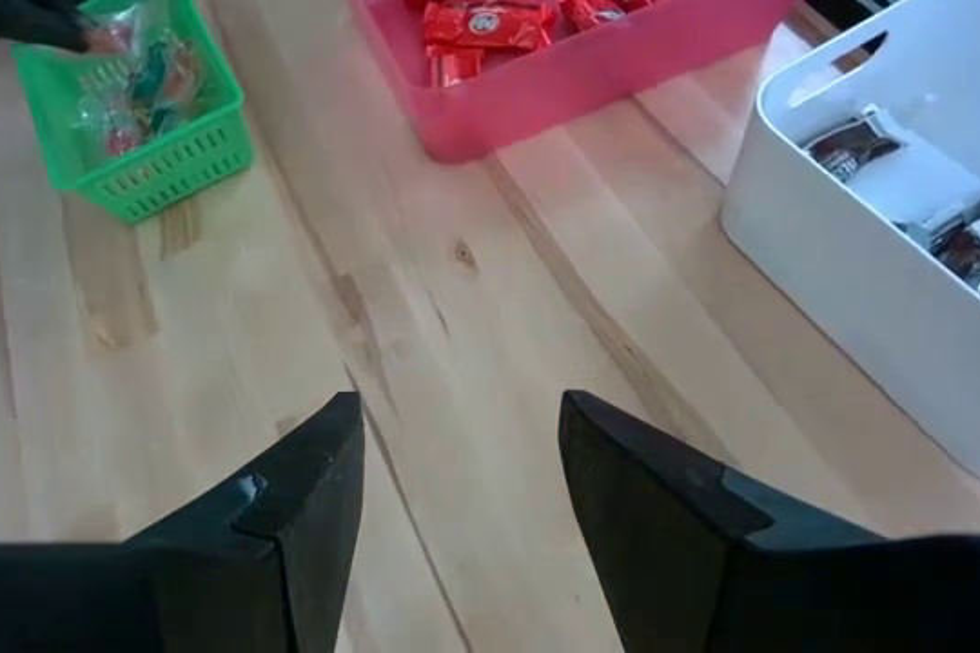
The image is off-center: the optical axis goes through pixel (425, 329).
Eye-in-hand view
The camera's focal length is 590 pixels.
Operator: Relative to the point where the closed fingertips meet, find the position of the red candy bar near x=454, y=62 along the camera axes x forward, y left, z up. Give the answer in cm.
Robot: (26.4, -1.0, 18.3)
